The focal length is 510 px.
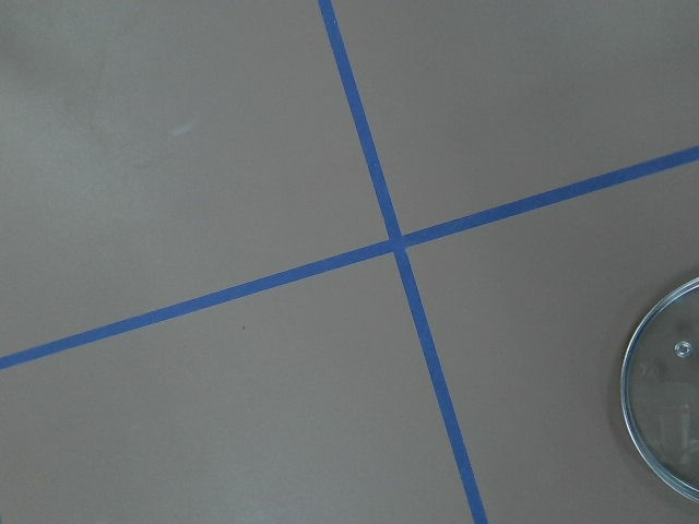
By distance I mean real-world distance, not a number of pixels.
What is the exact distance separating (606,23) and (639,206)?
0.459 feet

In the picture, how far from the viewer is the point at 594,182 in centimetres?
37.9

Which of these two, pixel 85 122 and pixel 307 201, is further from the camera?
pixel 85 122

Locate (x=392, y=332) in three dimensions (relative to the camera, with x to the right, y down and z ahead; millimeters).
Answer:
(34, 54, 399)

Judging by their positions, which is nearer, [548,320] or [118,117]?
[548,320]

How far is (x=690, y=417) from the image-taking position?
36.6 centimetres

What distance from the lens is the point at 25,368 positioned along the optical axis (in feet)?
1.451

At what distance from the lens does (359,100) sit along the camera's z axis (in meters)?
0.404

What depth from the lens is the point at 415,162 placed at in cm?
39.7

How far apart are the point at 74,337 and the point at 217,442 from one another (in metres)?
0.154

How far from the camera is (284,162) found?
0.412m

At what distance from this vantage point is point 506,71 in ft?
1.274

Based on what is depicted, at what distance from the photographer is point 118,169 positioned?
43.2cm

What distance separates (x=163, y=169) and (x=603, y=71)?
356 mm

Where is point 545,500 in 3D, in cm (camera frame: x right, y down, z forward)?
(14.8, 17.9, 38.2)

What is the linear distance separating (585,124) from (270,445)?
35.1cm

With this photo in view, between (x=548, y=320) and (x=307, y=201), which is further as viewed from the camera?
(x=307, y=201)

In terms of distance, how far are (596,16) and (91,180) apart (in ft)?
1.401

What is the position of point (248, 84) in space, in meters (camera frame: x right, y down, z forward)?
(-0.083, -0.148, 0.416)

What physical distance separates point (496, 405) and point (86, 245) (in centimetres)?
36.3

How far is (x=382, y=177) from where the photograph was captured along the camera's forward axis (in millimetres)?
401
